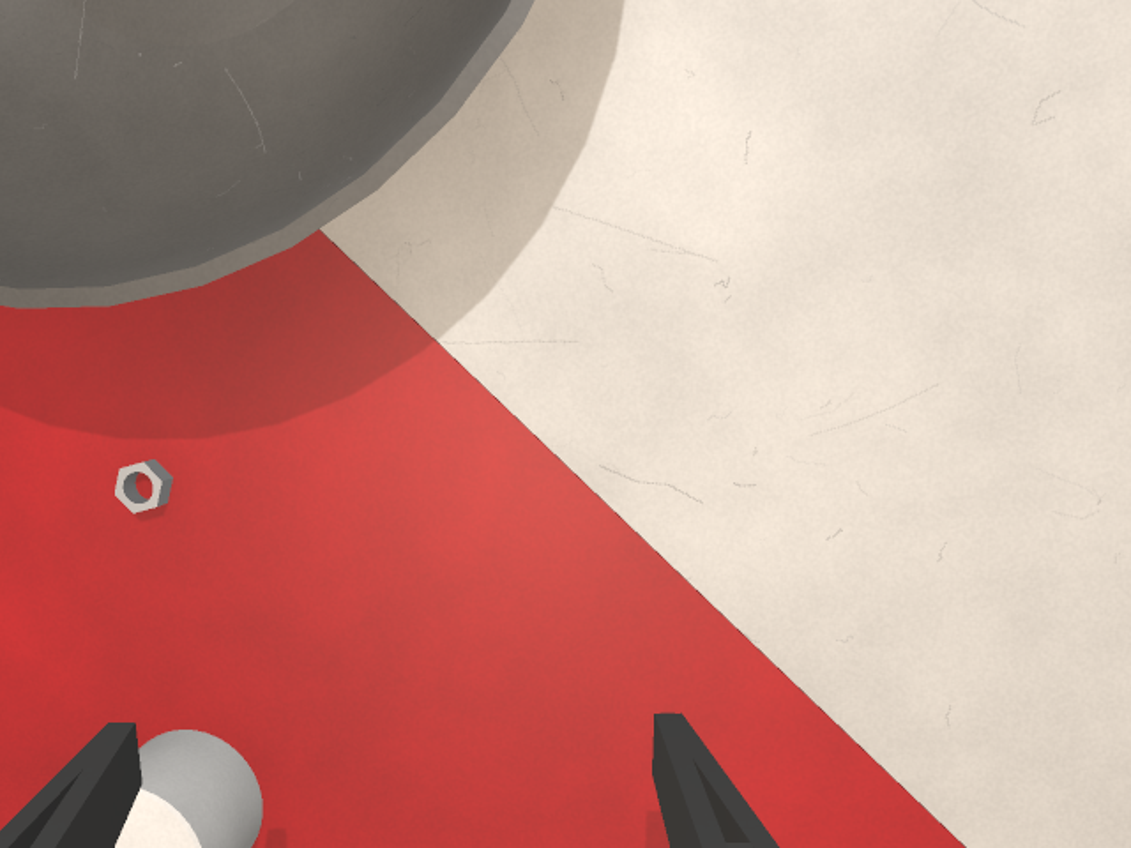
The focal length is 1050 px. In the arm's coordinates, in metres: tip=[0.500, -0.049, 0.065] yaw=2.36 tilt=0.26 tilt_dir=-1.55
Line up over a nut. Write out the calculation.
Nut: pixel (131, 493)
Going straight down, the gripper lands at: (503, 583)
Error right in the image: about -0.077 m
Error up in the image: about 0.017 m
Image right, in the arm's axes = (cos(yaw), sin(yaw)) = (cos(2.36), sin(2.36)) = (-0.710, 0.704)
Image up, in the arm's axes = (-sin(yaw), cos(yaw)) = (-0.704, -0.710)
Move = error right * image right + error up * image up = -0.077 * (-0.710, 0.704) + 0.017 * (-0.704, -0.710) = (0.043, -0.066) m
New position = tip + move = (0.500, -0.049) + (0.043, -0.066) = (0.543, -0.115) m
Length of the move = sqrt(0.043^2 + (-0.066)^2) = 0.079 m
Lined up already (within 0.02 m)? 0.079 >= 0.02, so no
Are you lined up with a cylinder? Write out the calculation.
Cylinder: pixel (193, 795)
Going straight down, the gripper lands at: (503, 583)
Error right in the image: about -0.057 m
Error up in the image: about -0.038 m
Image right, in the arm's axes = (cos(yaw), sin(yaw)) = (cos(2.36), sin(2.36)) = (-0.710, 0.704)
Image up, in the arm's axes = (-sin(yaw), cos(yaw)) = (-0.704, -0.710)
Move = error right * image right + error up * image up = -0.057 * (-0.710, 0.704) + (-0.038) * (-0.704, -0.710) = (0.067, -0.013) m
New position = tip + move = (0.500, -0.049) + (0.067, -0.013) = (0.567, -0.062) m
Length of the move = sqrt(0.067^2 + (-0.013)^2) = 0.068 m
Lined up (within 0.02 m)? 0.068 >= 0.02, so no
